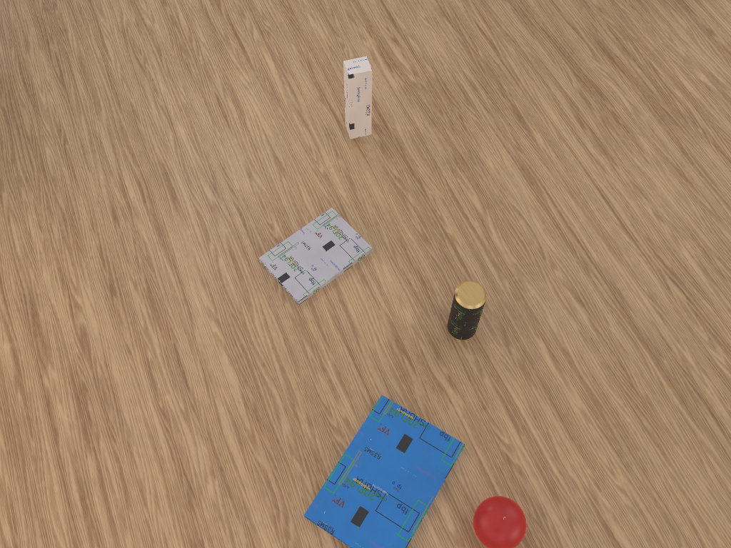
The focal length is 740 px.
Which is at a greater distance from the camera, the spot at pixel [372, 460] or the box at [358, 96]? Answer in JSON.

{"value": "box at [358, 96]"}

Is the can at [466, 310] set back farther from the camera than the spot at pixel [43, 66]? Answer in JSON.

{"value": false}

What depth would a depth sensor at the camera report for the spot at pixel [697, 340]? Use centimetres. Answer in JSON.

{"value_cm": 133}

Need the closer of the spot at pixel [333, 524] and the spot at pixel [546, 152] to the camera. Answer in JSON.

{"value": "spot at pixel [333, 524]"}

